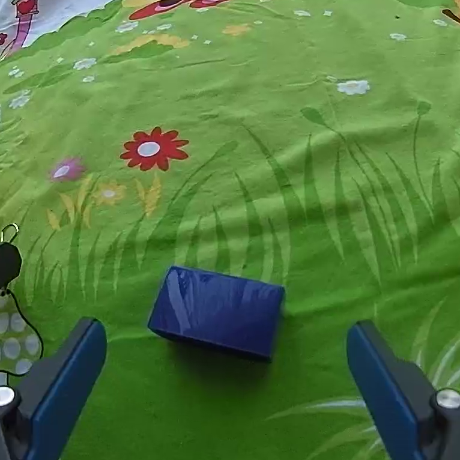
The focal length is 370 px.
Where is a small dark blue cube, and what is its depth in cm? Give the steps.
Position in the image: (199, 307)
Opposite edges: (157, 298), (276, 324)
Span in pixels = √((276 − 157)² + (324 − 298)²) = 122 px
True span ≈ 4.8 cm
Distance from the camera = focal length × true span ÷ span in pixels = 370 × 4.8 ÷ 122 = 14.6 cm
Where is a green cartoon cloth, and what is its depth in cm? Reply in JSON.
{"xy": [426, 118], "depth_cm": 19.1}
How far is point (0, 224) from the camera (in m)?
0.205
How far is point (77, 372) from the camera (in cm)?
9.3
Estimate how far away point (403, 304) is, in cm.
14.7
